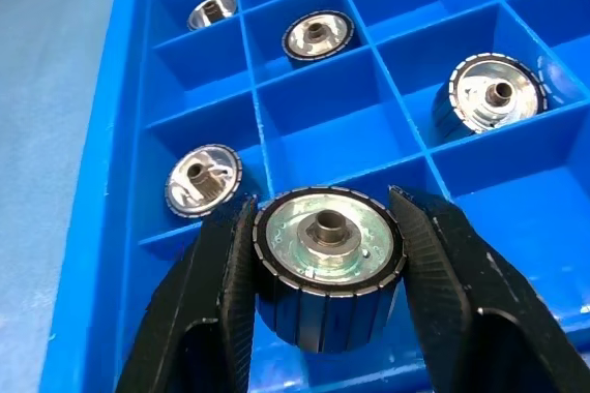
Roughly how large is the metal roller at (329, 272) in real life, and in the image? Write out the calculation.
Real size ~ 4.0 cm
Edge pixels: (329, 187), (329, 352)
Size in pixels = 352 - 187 = 165 px
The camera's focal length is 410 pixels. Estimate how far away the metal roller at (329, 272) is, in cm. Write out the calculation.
Depth = focal length * real size / size in pixels = 410 * 4.0 / 165 = 9.9 cm
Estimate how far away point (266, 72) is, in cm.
20.8
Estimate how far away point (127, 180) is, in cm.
14.4
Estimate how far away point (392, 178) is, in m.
0.146
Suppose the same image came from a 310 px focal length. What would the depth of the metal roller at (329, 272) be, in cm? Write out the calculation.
Depth = focal length * real size / size in pixels = 310 * 4.0 / 165 = 7.5 cm
